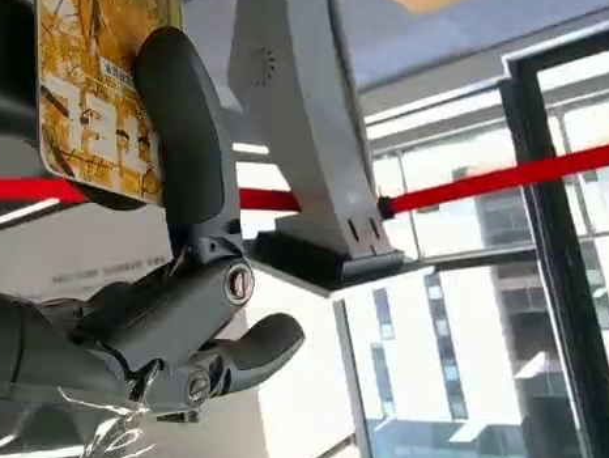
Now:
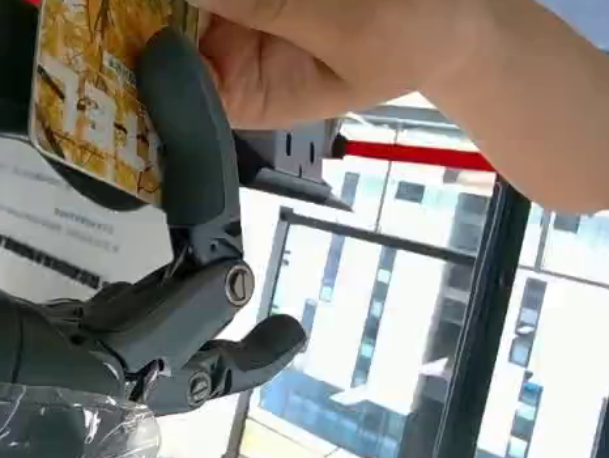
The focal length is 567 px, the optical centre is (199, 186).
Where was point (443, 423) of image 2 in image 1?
[563, 419]
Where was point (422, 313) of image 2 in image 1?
[490, 319]
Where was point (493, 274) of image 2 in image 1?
[541, 253]
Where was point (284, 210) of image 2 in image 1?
hidden
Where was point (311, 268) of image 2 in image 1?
[365, 314]
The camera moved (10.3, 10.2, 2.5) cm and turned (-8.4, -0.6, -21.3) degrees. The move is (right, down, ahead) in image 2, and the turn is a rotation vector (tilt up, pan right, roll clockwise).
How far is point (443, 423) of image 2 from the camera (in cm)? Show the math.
Match in image 1: (563, 419)
Lens distortion: small
Without the rotation = (563, 419) rotated by (8.4, 0.6, 21.3) degrees = (460, 438)
Shift in x = 460 − 443 = 17 px
Pixels from centre = 460 − 199 = 261 px
Depth = (focal length × move right − pixels from centre × move ahead) ÷ shift = (567 × 10.3 − 261 × 2.5) ÷ 17 = (5840.1 − 652.5) ÷ 17 = 5187.6 ÷ 17 = 305.2 cm
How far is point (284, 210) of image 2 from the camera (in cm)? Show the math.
Match in image 1: hidden, so can't triangulate
Depth by eye ≈ 398.8 cm
